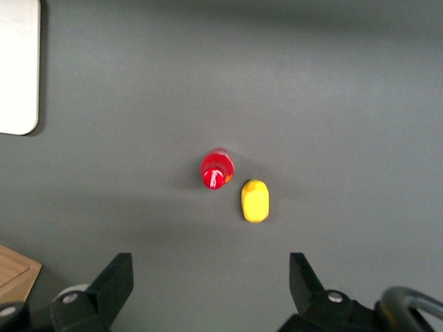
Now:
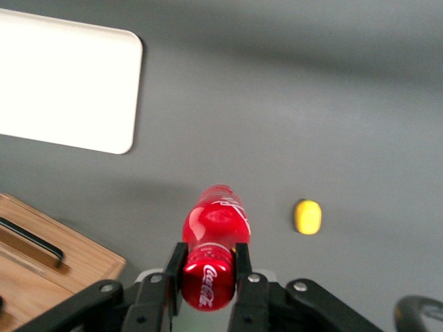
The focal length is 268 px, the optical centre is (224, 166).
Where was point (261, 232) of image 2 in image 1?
[203, 223]
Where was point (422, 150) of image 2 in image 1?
[387, 113]
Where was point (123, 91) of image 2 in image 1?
[21, 58]
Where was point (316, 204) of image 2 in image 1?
[262, 183]
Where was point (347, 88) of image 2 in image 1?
[291, 42]
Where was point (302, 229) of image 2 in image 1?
[248, 215]
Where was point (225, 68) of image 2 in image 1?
[143, 24]
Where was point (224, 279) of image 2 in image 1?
moved
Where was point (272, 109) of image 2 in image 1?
[203, 71]
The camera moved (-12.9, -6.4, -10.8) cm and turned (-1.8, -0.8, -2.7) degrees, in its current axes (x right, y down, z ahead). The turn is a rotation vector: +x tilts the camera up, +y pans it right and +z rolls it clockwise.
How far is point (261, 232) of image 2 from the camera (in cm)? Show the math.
In image 1: (203, 223)
Lens distortion: small
Corrected for the turn = (203, 223) rotated by (1.8, 0.8, 2.7) degrees = (204, 213)
Disparity in x = 204 - 261 = -57 px
Pixels from centre = 204 - 224 = -20 px
Depth = (focal length * move right - pixels from centre * move ahead) / disparity = (268 * (-12.9) - (-20) * (-10.8)) / (-57) = (-3457.2 - 216) / (-57) = -3673.2 / (-57) = 64.4 cm
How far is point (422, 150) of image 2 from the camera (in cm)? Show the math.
In image 1: (387, 113)
Lens distortion: small
Corrected for the turn = (387, 113) rotated by (1.8, 0.8, 2.7) degrees = (396, 112)
Disparity in y = 112 - 150 = -38 px
Pixels from centre = 112 - 166 = -54 px
Depth = (focal length * move down - pixels from centre * move ahead) / disparity = (268 * (-6.4) - (-54) * (-10.8)) / (-38) = (-1715.2 - 583.2) / (-38) = -2298.4 / (-38) = 60.5 cm
